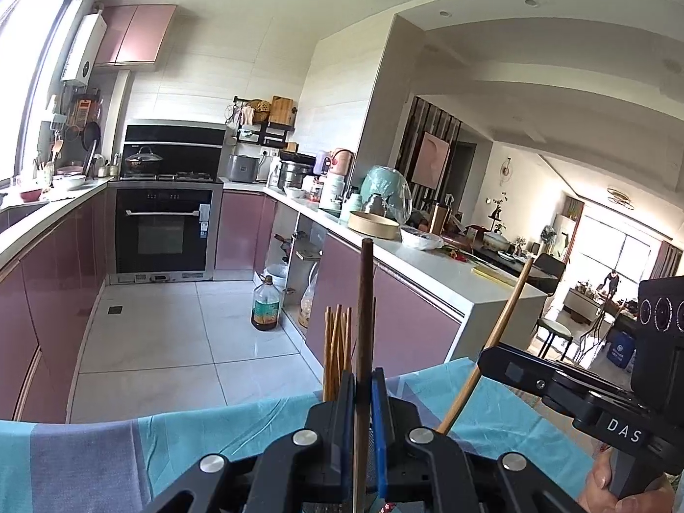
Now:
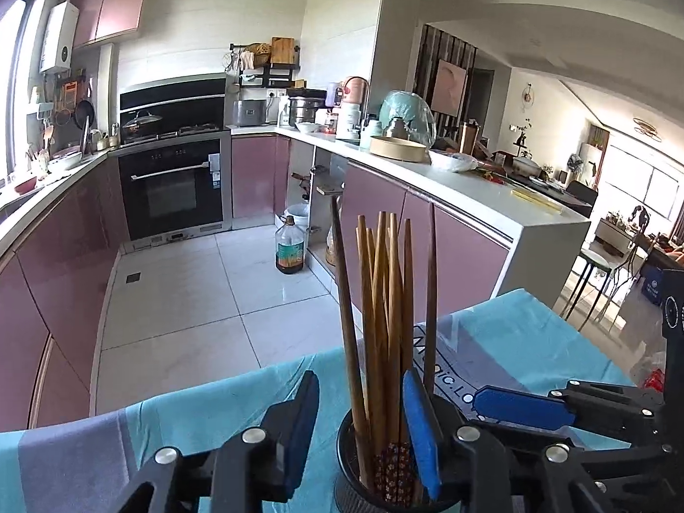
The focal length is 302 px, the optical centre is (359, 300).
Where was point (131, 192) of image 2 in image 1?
[123, 226]
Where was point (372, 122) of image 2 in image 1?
[354, 196]
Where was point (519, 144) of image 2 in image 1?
[494, 217]
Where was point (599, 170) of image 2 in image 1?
[572, 241]
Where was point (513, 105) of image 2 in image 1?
[491, 179]
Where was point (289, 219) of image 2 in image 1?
[268, 278]
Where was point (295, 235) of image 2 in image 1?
[272, 294]
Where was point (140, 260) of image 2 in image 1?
[124, 294]
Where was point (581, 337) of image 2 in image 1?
[515, 397]
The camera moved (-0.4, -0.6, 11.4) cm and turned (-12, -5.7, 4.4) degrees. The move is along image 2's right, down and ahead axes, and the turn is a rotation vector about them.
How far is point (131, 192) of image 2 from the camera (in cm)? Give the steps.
In image 1: (123, 226)
Lens distortion: too large to triangulate
Depth by eye ≈ 150.6 cm
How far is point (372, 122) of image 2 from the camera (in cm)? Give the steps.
In image 1: (354, 196)
Lens distortion: too large to triangulate
Depth by eye ≈ 131.7 cm
